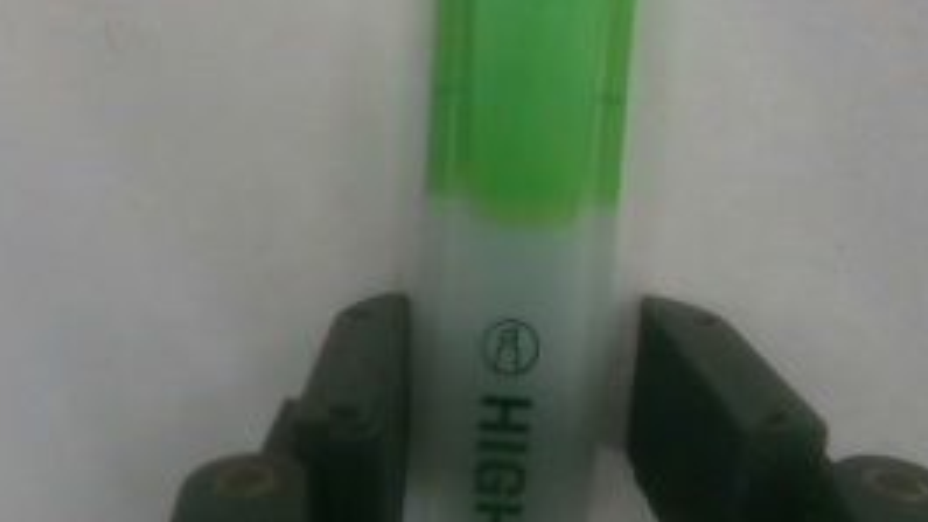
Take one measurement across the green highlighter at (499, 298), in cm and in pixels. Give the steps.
Real size ≈ 2.3 cm
Edges: (417, 293), (610, 306)
Size in the image = √((610 − 417)² + (306 − 293)²) = 193 px
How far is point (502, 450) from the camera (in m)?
0.088
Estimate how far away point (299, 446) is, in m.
0.070
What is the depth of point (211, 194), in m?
0.105
